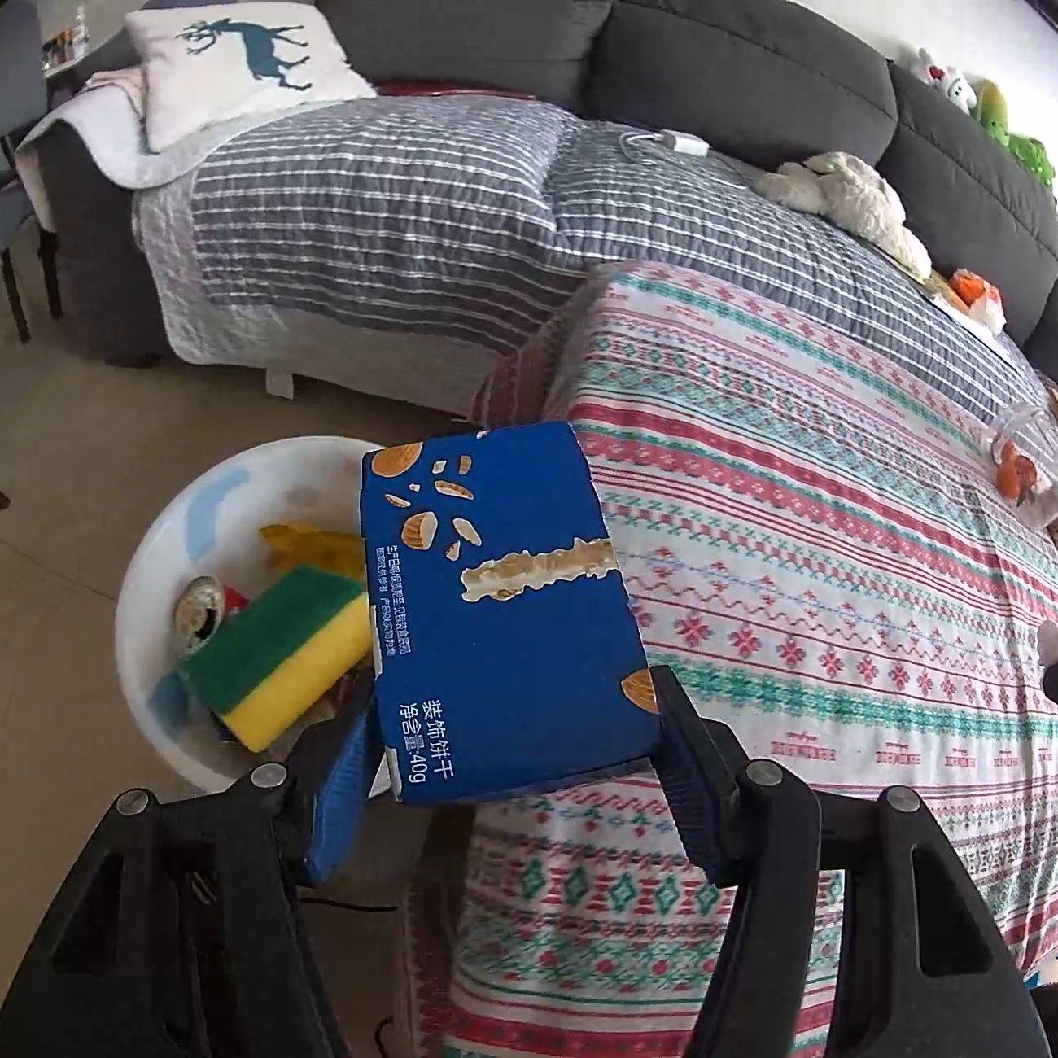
how far away is the cream plush toy near <835, 185> from the green-and-yellow scouring sponge near <279, 655>
=> 80.9 centimeters.
How wide is the blue snack box near <514, 681> where the fingers would close on it?
=> 5.5 centimeters.
I'd like the distance from the camera to the blue snack box near <514, 681>.
=> 9.7 centimeters.
I want the one farther from the camera, the green-and-yellow scouring sponge near <279, 655> or the striped quilt near <826, 563>.
=> The striped quilt.
Range to the cream plush toy near <835, 185>?
=> 44.8 centimeters.
